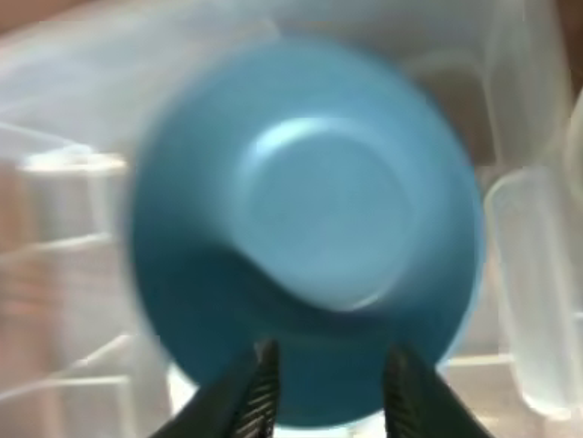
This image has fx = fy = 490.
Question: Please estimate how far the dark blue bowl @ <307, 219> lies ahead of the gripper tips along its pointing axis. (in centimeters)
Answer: 16.5 cm.

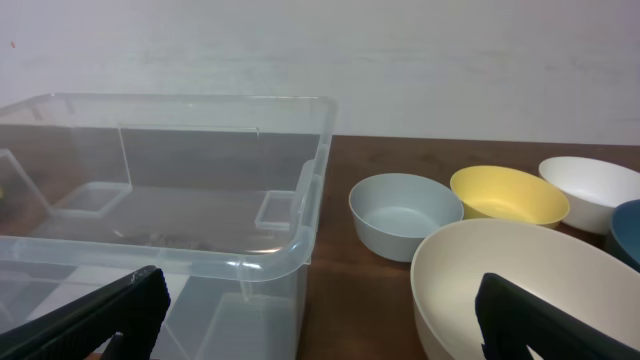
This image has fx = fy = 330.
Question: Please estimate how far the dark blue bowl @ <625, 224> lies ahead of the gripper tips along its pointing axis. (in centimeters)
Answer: 17.8 cm.

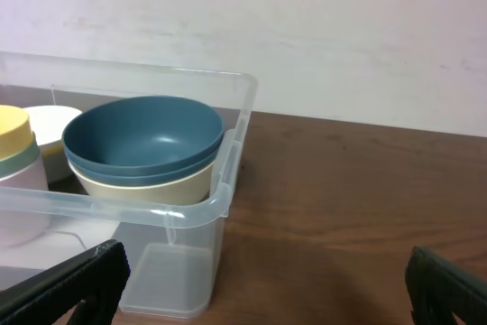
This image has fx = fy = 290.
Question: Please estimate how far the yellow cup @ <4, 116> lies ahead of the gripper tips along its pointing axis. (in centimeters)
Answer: 18.1 cm.

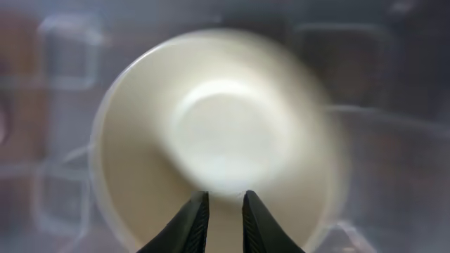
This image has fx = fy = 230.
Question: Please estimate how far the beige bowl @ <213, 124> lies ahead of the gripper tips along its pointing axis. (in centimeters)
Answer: 12.3 cm.

